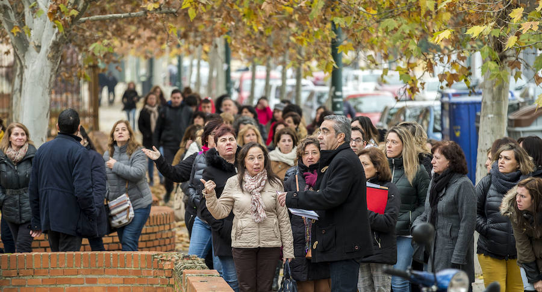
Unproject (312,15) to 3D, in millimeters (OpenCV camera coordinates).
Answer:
(495, -1569, 18469)

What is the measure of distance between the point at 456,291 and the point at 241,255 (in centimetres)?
608

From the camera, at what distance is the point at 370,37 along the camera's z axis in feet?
72.1

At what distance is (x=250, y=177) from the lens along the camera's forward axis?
13133mm

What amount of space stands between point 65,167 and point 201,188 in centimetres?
130

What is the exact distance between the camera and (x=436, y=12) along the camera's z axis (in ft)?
62.7

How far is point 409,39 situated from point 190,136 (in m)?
3.32

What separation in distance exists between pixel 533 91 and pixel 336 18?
2887 cm

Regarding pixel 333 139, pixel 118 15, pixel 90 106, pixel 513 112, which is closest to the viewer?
pixel 333 139

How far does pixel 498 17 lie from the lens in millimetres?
15766

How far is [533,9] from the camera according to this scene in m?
17.3

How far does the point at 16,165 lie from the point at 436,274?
9.19m

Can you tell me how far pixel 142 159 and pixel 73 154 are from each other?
1857mm

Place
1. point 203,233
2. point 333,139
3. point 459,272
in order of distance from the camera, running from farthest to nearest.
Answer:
point 203,233, point 333,139, point 459,272

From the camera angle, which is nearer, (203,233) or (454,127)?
(203,233)

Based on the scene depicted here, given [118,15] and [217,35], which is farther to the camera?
[217,35]

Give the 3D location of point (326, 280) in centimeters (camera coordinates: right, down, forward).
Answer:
(49, 119, 1367)

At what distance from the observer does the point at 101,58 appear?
27.0 meters

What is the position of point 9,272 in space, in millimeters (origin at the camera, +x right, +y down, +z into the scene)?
(-2283, 1103, 13422)

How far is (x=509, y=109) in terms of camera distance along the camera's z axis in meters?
32.1

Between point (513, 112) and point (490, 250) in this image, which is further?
point (513, 112)

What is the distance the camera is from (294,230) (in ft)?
44.6

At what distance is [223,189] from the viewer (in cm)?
1370
